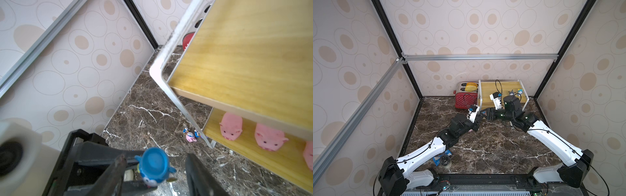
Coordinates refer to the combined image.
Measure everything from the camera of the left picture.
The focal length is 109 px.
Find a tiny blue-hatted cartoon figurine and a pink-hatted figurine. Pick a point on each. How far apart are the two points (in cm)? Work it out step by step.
Tiny blue-hatted cartoon figurine: at (155, 166), depth ≈ 9.2 cm
Pink-hatted figurine: at (190, 137), depth ≈ 36.4 cm
Offset across the image ≈ 13.5 cm
Depth offset = 36.4 - 9.2 = 27.2 cm
Distance = sqrt(offset across the image^2 + depth offset^2) = sqrt(13.5^2 + 27.2^2) = 30.4 cm
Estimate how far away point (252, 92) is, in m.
0.062
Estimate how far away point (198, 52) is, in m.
0.097
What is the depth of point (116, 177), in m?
0.075
